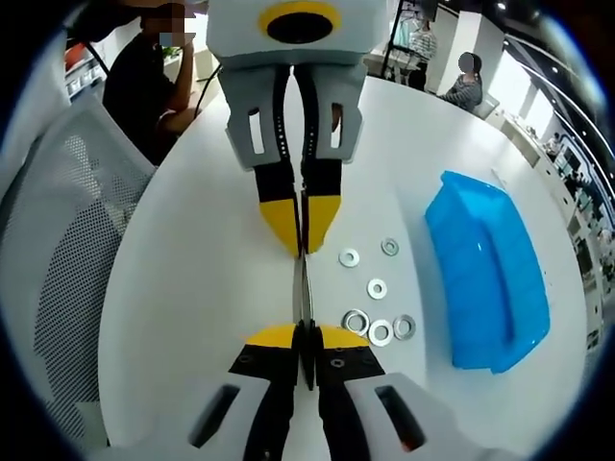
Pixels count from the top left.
(1) Can you see whether the point at (x=148, y=222) or the point at (x=304, y=364) is farther from the camera?
Solution: point at (x=148, y=222)
(2) Find out if the point at (x=359, y=81) is farther than 14 cm from the camera
Solution: Nope
(3) Say the depth of the point at (x=405, y=186). Give it in cm. Number only.
Solution: 20.3
